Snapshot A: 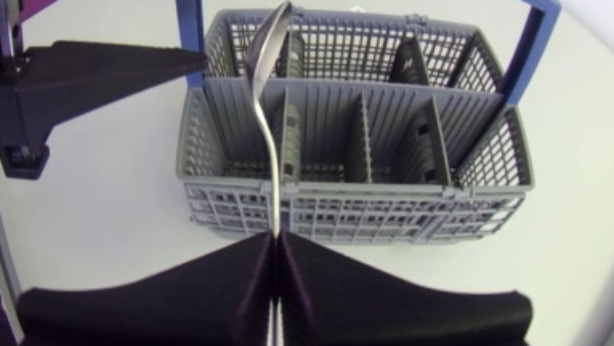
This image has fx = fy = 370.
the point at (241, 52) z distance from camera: 297 mm
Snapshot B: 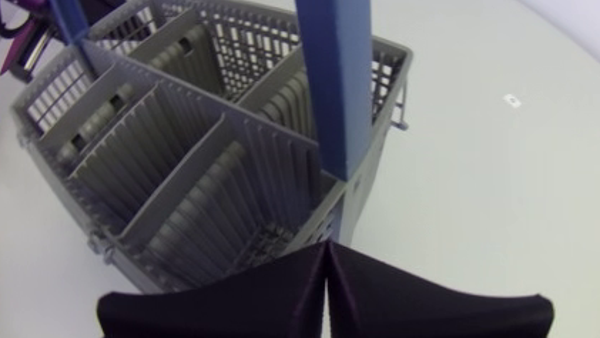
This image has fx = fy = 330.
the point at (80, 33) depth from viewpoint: 185 mm
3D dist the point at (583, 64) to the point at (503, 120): 241 mm
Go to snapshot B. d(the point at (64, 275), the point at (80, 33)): 194 mm
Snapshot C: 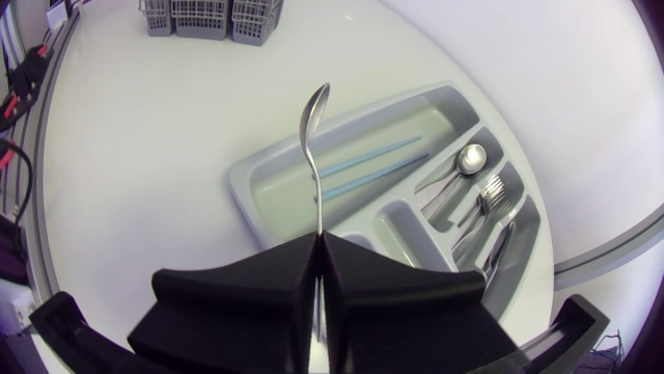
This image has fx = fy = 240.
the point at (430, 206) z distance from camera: 255 mm
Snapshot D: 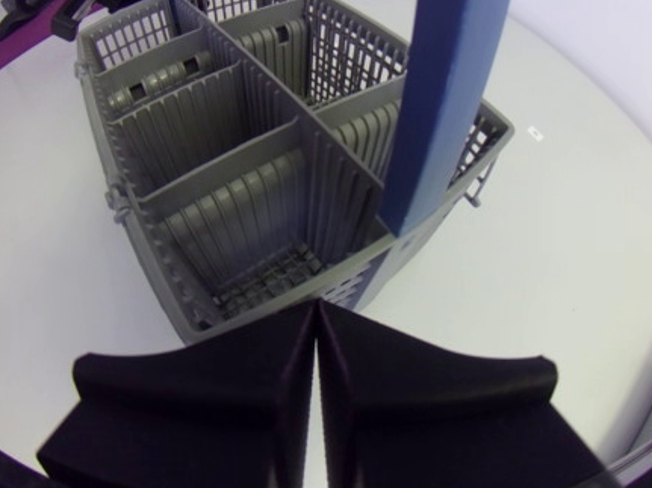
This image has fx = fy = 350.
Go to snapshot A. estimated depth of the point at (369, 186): 194 mm
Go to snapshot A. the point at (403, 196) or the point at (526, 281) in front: the point at (403, 196)
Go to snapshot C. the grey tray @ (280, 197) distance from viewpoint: 212 mm
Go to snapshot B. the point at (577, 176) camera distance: 226 mm
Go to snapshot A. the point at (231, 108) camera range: 249 mm
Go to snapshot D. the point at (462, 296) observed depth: 220 mm
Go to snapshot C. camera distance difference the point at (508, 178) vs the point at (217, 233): 104 mm
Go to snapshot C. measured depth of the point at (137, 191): 171 mm
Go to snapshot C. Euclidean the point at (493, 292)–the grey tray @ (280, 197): 277 mm
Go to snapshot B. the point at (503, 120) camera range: 267 mm
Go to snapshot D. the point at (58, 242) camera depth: 212 mm
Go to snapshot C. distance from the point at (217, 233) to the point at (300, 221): 74 mm
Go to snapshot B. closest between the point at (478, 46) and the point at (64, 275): the point at (64, 275)
